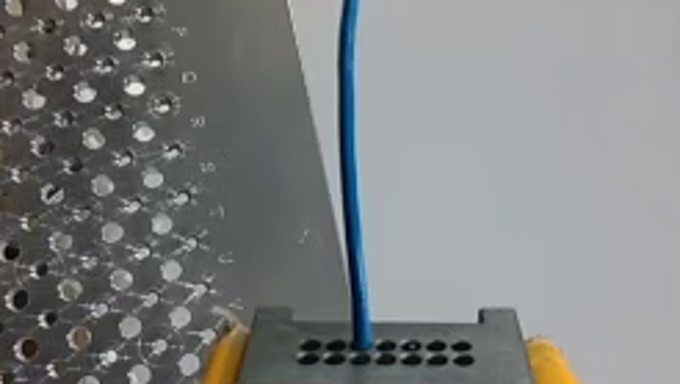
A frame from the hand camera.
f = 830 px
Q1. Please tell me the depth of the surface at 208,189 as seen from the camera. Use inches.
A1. 14.2 inches

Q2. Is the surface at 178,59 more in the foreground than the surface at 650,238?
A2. yes

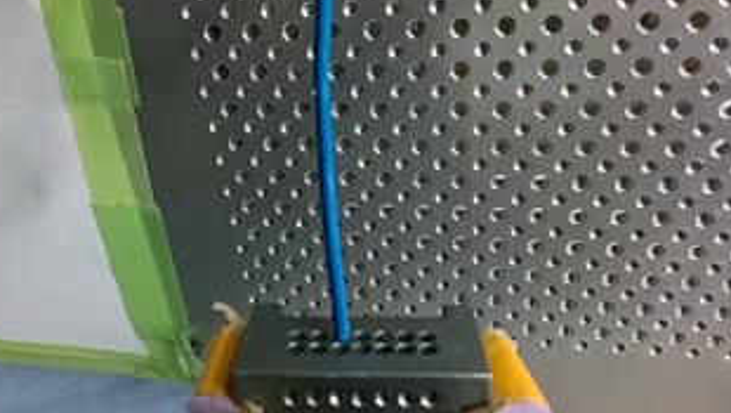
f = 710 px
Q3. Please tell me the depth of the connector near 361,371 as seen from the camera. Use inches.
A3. 4.0 inches

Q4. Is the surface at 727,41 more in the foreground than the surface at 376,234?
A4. yes

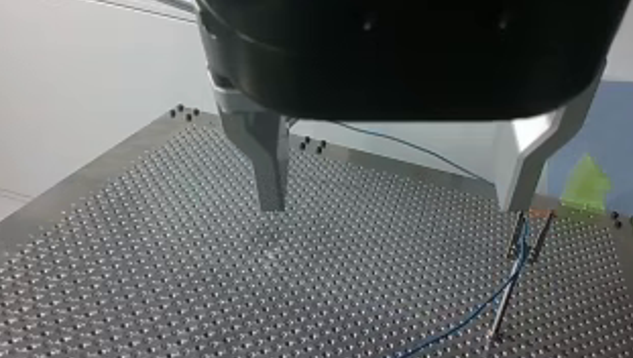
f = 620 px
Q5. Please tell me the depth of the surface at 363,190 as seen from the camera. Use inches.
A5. 37.7 inches

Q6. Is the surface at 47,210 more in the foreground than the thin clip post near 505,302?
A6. no

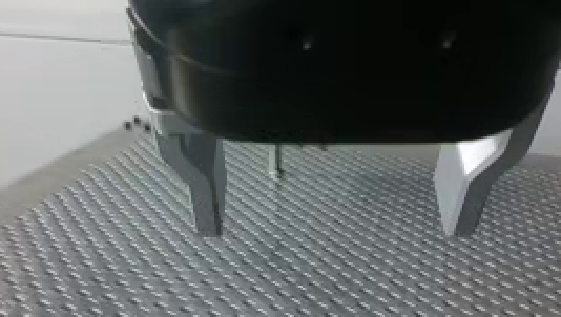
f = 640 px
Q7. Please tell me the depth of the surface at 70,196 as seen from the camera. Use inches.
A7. 25.2 inches

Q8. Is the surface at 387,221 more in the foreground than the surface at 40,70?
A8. yes

